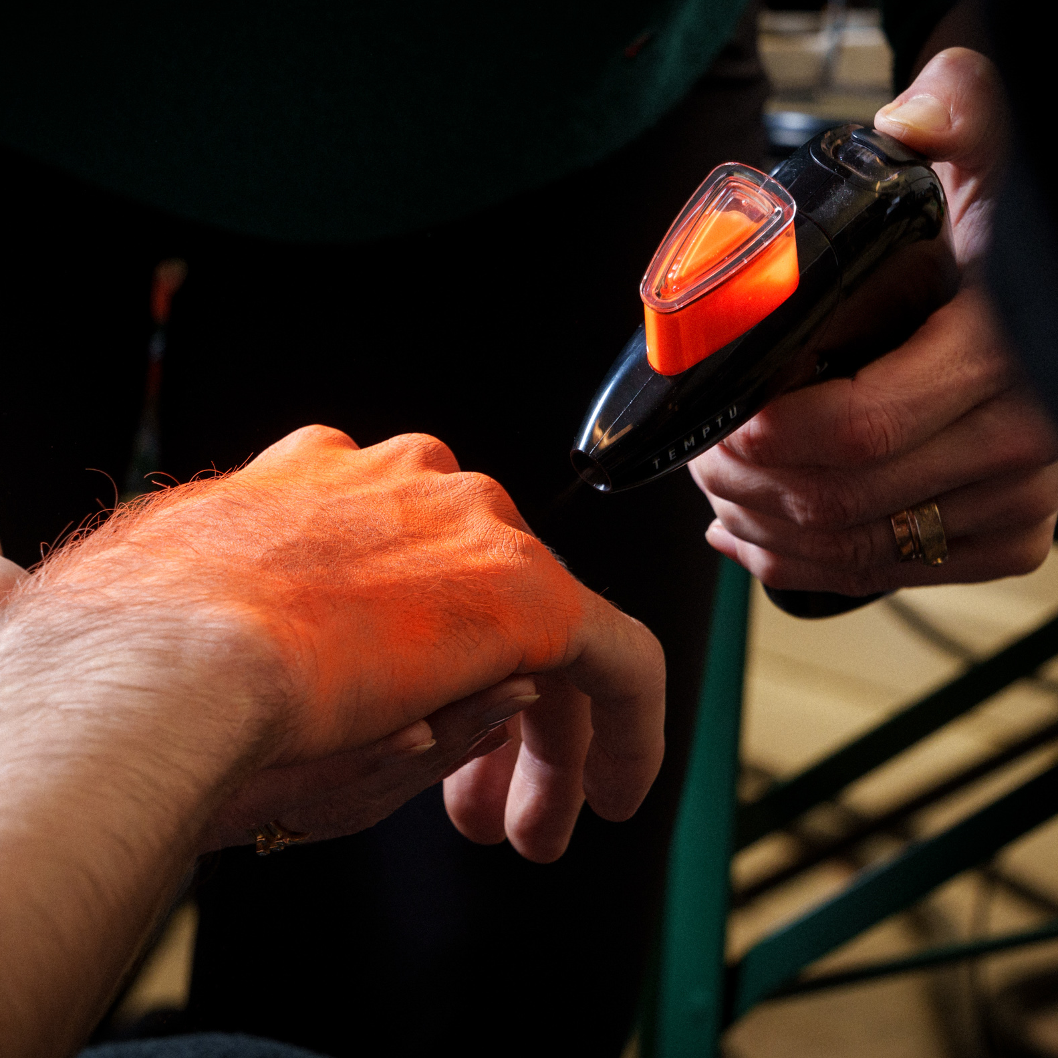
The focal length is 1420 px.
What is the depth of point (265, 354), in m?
0.552
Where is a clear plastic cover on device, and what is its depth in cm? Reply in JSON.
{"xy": [717, 235], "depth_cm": 39.6}
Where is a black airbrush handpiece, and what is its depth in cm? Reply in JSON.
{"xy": [756, 307], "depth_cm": 40.3}
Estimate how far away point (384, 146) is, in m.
0.536
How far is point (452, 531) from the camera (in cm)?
41.7
